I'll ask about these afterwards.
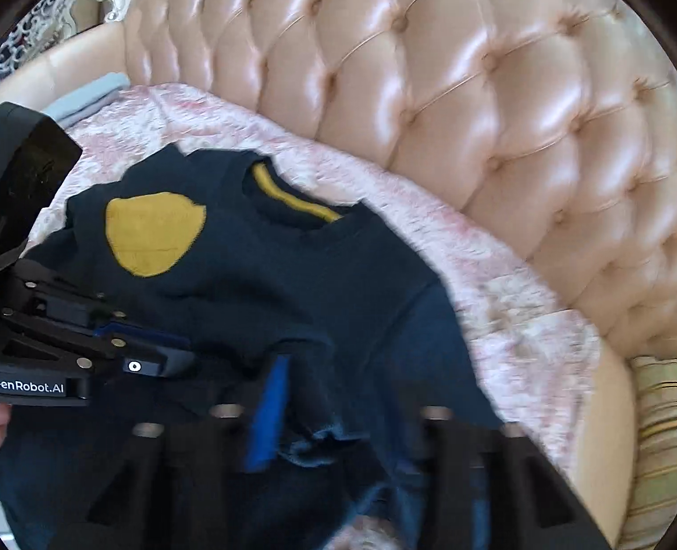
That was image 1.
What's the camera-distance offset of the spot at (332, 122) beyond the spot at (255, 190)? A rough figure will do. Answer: Around 15 centimeters.
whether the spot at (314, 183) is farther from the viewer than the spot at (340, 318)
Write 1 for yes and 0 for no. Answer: 1
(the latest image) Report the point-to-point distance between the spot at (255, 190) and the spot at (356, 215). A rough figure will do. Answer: Around 10 centimeters.
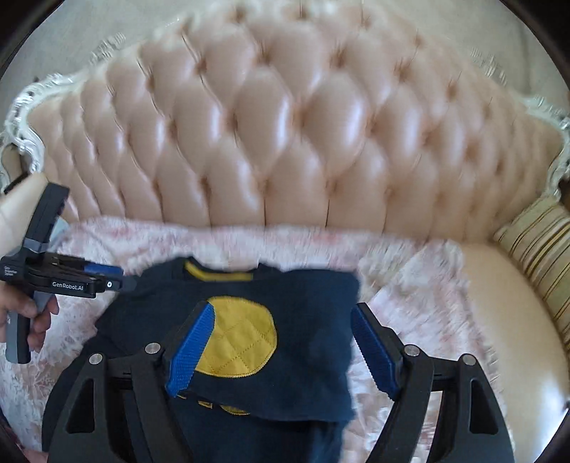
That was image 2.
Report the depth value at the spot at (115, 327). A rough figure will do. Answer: Around 17 centimeters.
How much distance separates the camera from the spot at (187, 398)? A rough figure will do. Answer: Around 14 centimeters.
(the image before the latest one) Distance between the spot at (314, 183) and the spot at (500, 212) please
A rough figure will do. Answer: Around 27 centimeters.
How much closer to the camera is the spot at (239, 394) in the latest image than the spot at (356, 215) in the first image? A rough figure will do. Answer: 11 centimeters.
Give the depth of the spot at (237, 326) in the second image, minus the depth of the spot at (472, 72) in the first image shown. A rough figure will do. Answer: -7 centimeters.
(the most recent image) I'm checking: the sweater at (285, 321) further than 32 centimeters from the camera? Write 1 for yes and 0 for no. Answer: 0
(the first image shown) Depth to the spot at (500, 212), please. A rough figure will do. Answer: Around 34 centimeters.
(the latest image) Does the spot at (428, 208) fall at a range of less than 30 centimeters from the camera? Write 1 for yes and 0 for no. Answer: 0
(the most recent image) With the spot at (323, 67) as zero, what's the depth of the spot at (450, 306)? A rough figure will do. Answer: Around -5 centimeters.
